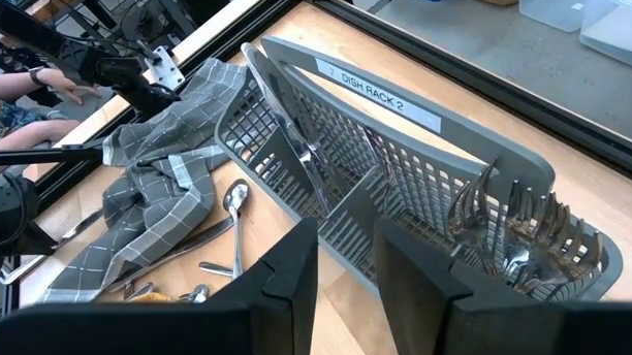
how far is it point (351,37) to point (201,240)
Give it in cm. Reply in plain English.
It's about 39.5 centimeters.

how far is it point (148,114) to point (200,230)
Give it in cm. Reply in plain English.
It's about 30.2 centimeters.

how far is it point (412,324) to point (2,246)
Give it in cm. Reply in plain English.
It's about 63.5 centimeters.

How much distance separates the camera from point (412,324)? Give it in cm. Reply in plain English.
7.5 centimeters, roughly.

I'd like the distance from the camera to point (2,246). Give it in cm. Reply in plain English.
It's roughly 48.5 centimeters from the lens.

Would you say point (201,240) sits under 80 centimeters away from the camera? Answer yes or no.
yes

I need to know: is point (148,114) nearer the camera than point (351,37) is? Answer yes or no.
no

